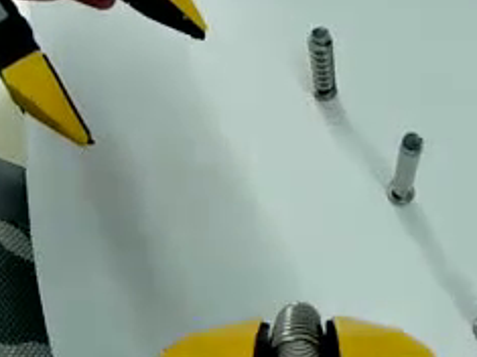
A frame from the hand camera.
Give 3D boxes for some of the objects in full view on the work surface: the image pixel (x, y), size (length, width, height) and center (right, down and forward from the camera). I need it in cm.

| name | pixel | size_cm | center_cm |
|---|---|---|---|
| metal bolt | [400, 189] | [1.4, 1.2, 5.7] | [8.7, 0.0, 21.6] |

